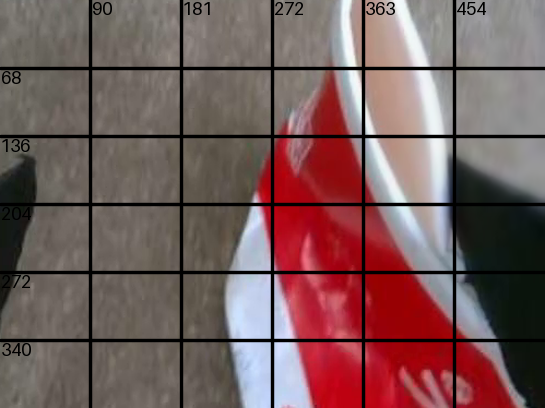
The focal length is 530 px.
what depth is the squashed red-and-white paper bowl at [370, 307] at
about 15.0 cm
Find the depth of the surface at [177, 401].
about 18.4 cm
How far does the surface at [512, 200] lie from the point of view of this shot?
about 11.2 cm
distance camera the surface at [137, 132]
about 20.2 cm
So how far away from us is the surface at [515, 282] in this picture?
about 11.1 cm
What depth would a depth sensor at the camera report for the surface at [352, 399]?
about 16.0 cm
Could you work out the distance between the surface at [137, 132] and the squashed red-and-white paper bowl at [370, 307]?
about 10.2 cm
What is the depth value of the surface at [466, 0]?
about 29.6 cm
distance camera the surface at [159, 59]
about 21.3 cm
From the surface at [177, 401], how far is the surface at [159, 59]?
about 10.1 cm
